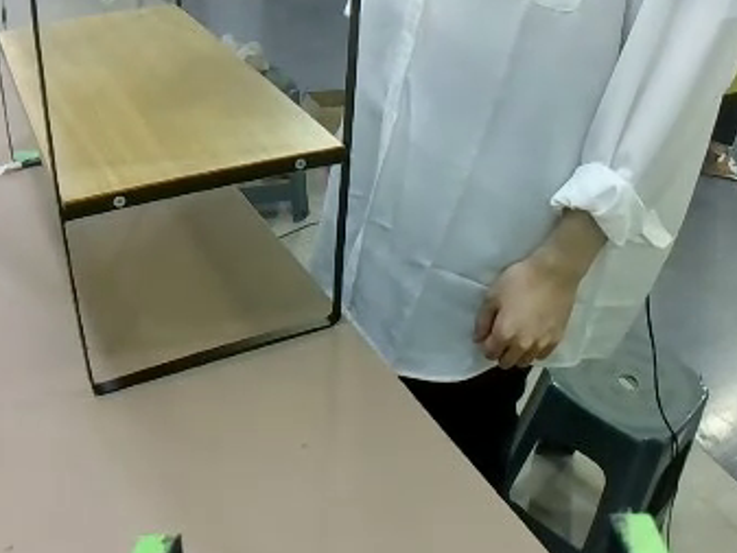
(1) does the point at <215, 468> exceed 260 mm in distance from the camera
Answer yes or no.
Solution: yes
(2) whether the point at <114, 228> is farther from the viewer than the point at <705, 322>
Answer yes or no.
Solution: no
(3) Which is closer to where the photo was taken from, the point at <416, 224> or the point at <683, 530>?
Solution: point at <416, 224>
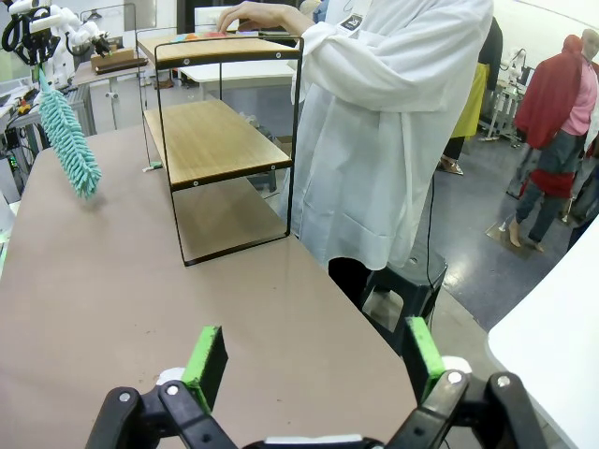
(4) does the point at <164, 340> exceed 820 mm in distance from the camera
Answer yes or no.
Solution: no
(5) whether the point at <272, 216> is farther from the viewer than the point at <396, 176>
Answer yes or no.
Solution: yes
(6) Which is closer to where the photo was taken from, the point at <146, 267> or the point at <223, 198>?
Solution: point at <146, 267>
